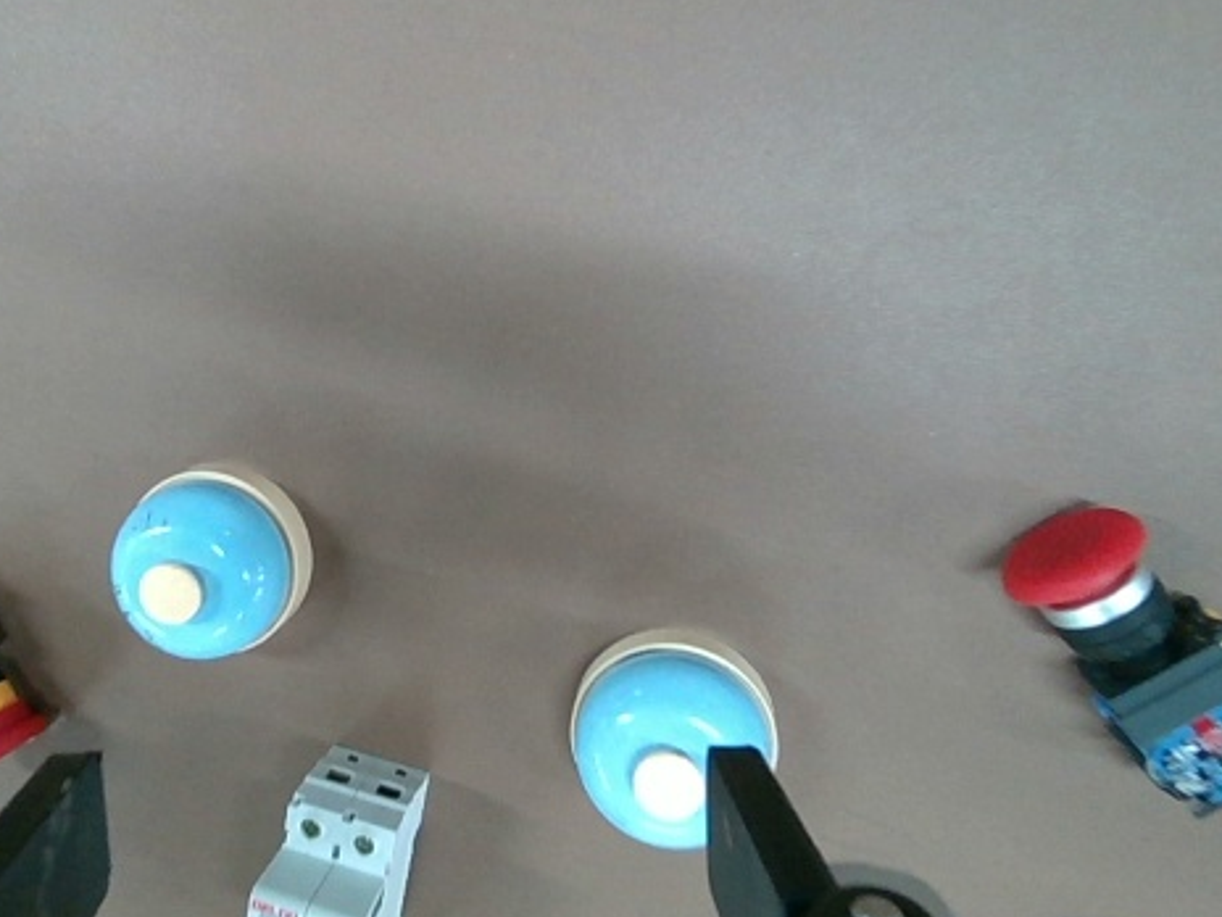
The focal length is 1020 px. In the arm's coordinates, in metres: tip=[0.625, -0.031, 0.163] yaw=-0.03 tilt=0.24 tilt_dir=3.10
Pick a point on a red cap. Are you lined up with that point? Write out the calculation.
Red cap: pixel (1078, 554)
Spot straight below the gripper: (556, 521)
Offset right in the picture ~ 0.144 m
Offset up in the picture ~ 0.002 m
Picture right, in the arm's axes = (cos(yaw), sin(yaw)) = (cos(-0.03), sin(-0.03)) = (1.000, -0.030)
Picture up, in the arm's axes = (-sin(yaw), cos(yaw)) = (0.030, 1.000)
Move = offset right * picture right + offset up * picture up = 0.144 * (1.000, -0.030) + 0.002 * (0.030, 1.000) = (0.144, -0.002) m
New position = tip + move = (0.625, -0.031) + (0.144, -0.002) = (0.769, -0.033) m
Length of the move = sqrt(0.144**2 + (-0.002)**2) = 0.144 m
Lined up (within 0.02 m)? 0.144 >= 0.02, so no
